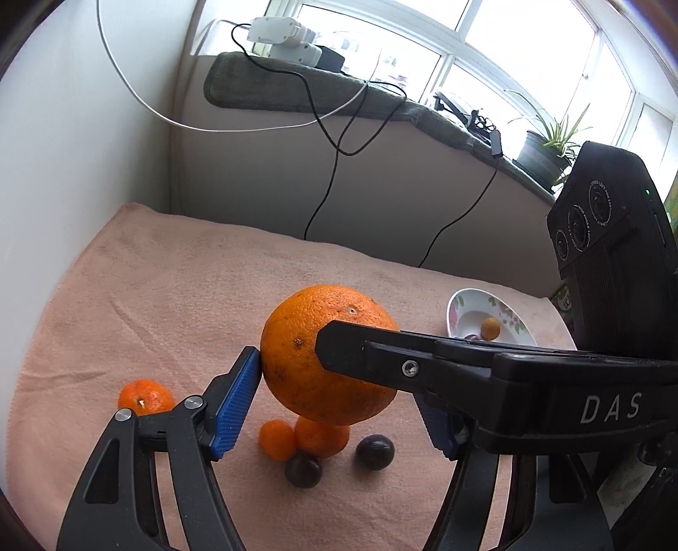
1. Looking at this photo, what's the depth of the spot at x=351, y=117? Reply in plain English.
Relative to the camera, the spot at x=351, y=117 sits at a depth of 31.8 centimeters.
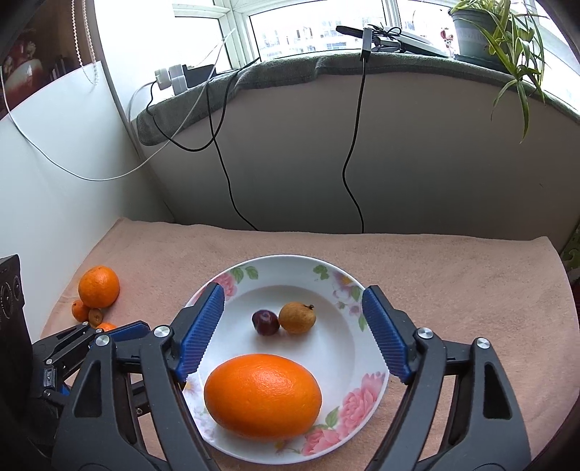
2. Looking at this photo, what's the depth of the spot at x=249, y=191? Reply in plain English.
Relative to the camera, the spot at x=249, y=191 sits at a depth of 41.9 centimeters.
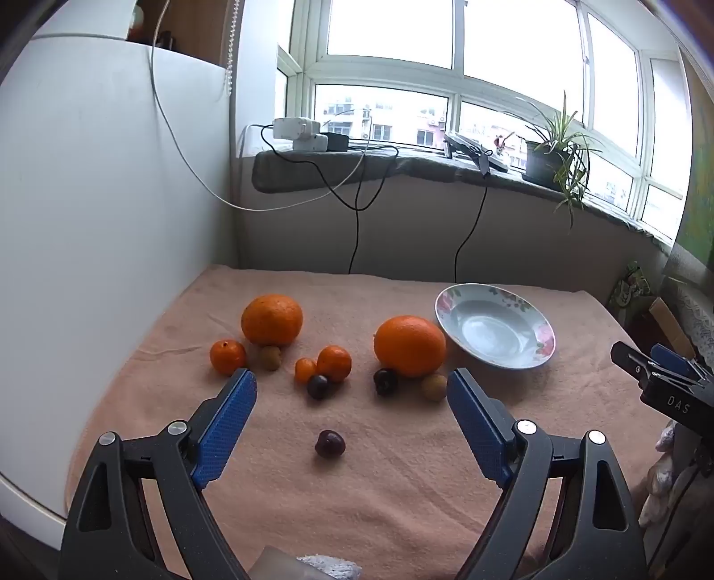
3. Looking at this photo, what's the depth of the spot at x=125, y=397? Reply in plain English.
Relative to the camera, the spot at x=125, y=397 sits at a depth of 20.5 centimeters.
